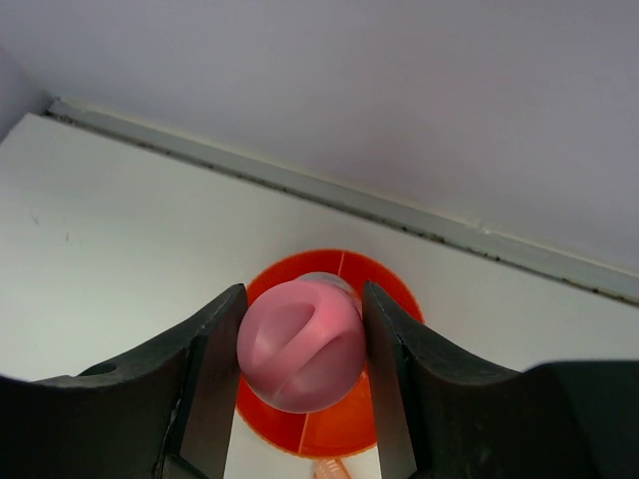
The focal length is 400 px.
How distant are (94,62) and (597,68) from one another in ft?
1.59

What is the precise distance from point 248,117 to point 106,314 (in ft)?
0.83

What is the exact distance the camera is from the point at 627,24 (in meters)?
0.21

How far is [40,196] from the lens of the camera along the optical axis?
0.49 metres

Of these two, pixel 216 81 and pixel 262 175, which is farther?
pixel 262 175

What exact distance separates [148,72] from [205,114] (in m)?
0.07

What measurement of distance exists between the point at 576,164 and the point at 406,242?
0.544 ft

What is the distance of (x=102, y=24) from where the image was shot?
38.9 cm

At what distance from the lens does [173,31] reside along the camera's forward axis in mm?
355

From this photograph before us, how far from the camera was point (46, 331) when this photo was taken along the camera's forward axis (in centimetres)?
41.1

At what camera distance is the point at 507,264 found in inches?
15.85

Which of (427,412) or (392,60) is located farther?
(392,60)

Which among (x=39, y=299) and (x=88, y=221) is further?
(x=88, y=221)

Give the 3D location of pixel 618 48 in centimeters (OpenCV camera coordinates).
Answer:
(16.6, -10.6, 22.2)

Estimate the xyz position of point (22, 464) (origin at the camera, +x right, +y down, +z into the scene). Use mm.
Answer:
(-30, 23, 41)

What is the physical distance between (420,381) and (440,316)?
33.3 cm

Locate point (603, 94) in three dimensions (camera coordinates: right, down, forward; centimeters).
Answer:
(17.7, -9.0, 24.8)

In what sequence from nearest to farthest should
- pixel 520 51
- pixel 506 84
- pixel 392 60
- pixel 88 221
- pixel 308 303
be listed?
pixel 308 303 < pixel 520 51 < pixel 506 84 < pixel 392 60 < pixel 88 221

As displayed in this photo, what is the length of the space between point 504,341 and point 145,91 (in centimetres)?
46.8

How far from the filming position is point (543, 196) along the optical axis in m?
0.35

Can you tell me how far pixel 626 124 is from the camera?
0.26 metres

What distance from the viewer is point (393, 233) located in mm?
423

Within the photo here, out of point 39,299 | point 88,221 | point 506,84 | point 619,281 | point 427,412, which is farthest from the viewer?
point 88,221
